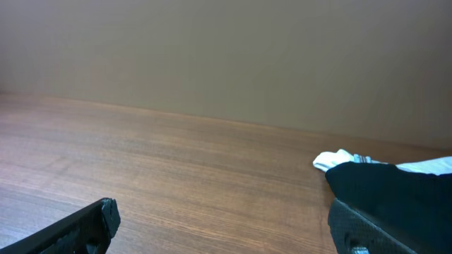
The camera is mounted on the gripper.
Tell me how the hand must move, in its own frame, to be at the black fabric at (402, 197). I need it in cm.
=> right by 27.2, down by 17.1, forward by 20.1
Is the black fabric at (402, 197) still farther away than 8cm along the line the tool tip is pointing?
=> yes
